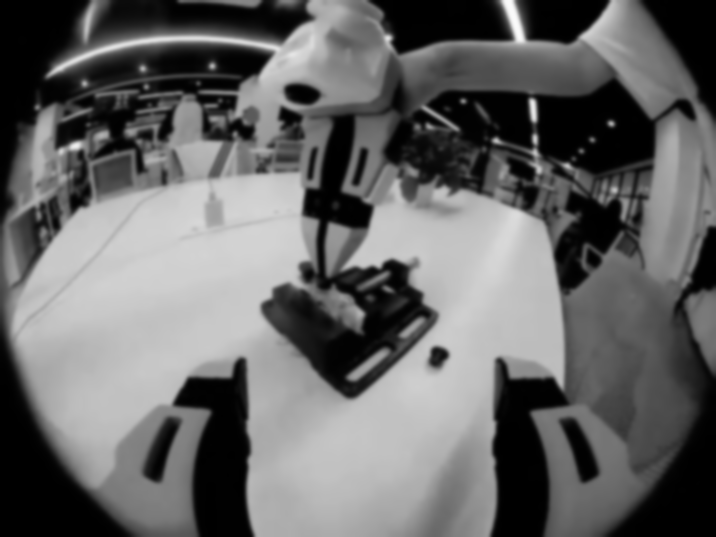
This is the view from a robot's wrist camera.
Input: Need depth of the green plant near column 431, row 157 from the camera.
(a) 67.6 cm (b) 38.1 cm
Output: a
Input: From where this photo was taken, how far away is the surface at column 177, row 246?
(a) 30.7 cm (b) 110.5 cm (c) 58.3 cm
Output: a
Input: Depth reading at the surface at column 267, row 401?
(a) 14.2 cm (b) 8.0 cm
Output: a
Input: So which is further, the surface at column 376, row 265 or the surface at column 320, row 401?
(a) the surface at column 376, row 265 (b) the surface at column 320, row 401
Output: a
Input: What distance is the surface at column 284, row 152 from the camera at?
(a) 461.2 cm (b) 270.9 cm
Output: b
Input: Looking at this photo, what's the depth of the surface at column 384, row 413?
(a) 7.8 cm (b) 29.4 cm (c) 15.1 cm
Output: c
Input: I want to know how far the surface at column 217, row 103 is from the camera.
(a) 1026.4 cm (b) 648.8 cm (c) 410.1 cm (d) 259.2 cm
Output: c
